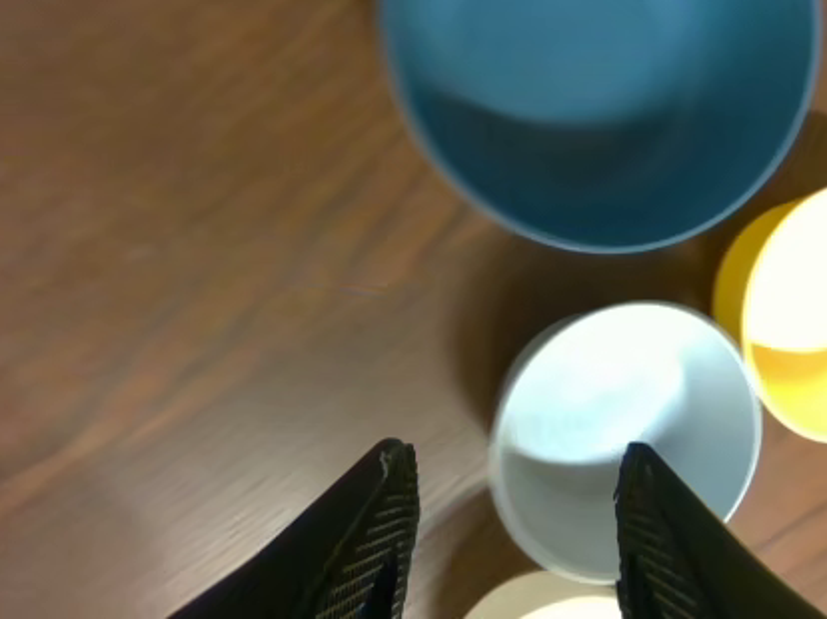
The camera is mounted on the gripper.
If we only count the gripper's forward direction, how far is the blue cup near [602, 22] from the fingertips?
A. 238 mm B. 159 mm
A
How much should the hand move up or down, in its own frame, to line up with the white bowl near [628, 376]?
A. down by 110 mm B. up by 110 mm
A
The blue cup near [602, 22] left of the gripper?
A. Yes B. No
B
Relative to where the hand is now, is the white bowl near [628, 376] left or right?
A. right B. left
A
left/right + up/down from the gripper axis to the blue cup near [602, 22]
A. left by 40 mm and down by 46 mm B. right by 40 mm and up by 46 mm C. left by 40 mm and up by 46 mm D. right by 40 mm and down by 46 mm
B
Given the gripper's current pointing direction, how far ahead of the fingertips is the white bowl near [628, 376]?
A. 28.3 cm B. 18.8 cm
B
